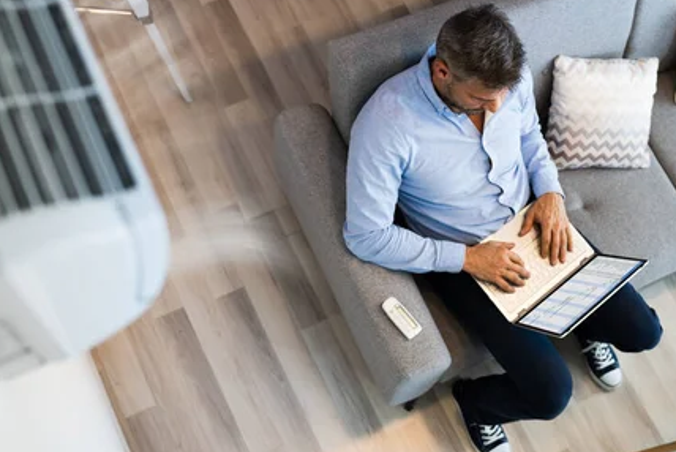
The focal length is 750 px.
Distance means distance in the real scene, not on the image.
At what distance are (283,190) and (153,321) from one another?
0.54 m

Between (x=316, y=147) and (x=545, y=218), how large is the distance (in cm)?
58

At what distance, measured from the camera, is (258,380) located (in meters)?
2.12

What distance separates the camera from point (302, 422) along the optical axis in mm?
2095

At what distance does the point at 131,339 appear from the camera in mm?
2122

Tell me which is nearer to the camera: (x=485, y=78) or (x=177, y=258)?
(x=485, y=78)

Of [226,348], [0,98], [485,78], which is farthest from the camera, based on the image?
[226,348]

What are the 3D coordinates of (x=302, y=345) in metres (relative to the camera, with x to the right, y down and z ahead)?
(-0.10, 0.34, 2.17)

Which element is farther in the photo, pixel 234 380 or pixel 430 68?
pixel 234 380

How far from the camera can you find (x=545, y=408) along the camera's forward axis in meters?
1.86

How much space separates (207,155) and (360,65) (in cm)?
73

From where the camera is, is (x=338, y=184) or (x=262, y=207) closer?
(x=338, y=184)

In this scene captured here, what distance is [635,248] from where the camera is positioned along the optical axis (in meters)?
2.00

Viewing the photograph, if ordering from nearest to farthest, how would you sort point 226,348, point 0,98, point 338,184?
point 0,98
point 338,184
point 226,348

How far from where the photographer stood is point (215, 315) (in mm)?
2167

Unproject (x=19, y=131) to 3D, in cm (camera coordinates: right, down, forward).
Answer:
(-21, -6, 51)

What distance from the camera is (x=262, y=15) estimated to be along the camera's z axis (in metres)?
2.53

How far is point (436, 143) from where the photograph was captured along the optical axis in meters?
1.71

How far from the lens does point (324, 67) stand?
2491 mm

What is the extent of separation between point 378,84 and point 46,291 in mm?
1432

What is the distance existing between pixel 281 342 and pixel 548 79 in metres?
1.05

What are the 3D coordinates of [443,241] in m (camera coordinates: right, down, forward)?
(0.25, 0.04, 1.80)

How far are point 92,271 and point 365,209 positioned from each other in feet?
3.86
